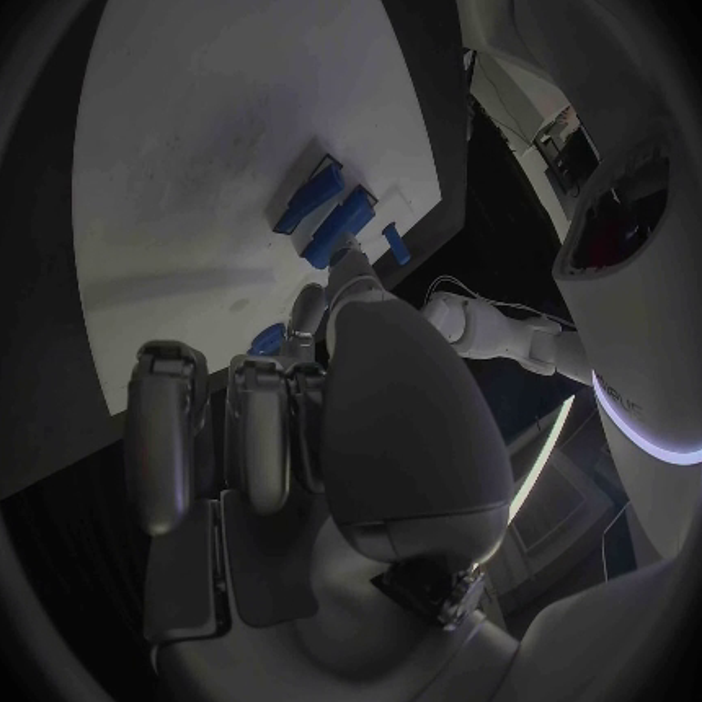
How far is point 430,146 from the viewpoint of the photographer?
0.560ft

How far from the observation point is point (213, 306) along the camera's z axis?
0.512 feet

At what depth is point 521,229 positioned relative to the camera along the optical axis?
0.989 metres

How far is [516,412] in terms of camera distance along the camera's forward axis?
3.872 feet

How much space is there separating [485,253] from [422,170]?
48.09 inches

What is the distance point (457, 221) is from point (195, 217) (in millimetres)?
618

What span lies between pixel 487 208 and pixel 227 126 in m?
1.447

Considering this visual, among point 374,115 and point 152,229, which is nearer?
point 152,229

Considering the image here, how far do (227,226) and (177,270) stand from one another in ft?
0.138

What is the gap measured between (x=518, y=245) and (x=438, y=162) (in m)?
1.239

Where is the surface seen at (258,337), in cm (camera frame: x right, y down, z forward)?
(-14.1, -1.6, 31.7)

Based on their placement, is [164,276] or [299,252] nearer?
[164,276]

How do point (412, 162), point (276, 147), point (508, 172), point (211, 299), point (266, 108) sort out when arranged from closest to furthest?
1. point (266, 108)
2. point (276, 147)
3. point (211, 299)
4. point (412, 162)
5. point (508, 172)

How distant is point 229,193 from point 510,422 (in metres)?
1.618

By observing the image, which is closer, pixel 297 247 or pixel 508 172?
pixel 297 247

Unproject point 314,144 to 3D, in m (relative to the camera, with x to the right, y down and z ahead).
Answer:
(-0.020, -0.098, 0.106)

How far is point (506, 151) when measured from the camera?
903 millimetres

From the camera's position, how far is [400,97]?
106 millimetres

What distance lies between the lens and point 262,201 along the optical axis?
0.394ft

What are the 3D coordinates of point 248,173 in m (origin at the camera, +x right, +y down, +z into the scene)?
(-0.055, -0.078, 0.097)

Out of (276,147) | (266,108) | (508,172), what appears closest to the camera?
(266,108)

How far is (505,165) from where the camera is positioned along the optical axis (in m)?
0.935

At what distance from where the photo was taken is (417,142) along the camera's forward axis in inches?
6.16
